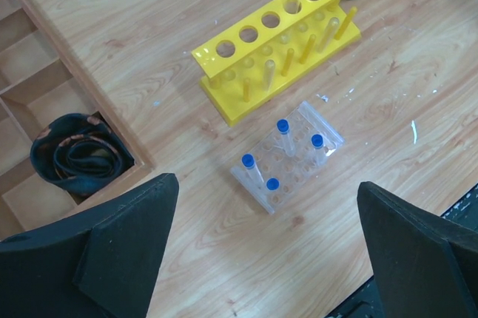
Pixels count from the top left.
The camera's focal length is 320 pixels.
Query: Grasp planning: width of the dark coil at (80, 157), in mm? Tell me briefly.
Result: A gripper closing on the dark coil at (80, 157) needs an opening of about 88 mm.
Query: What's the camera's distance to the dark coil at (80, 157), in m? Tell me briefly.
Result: From the lens, the dark coil at (80, 157) is about 0.367 m away.
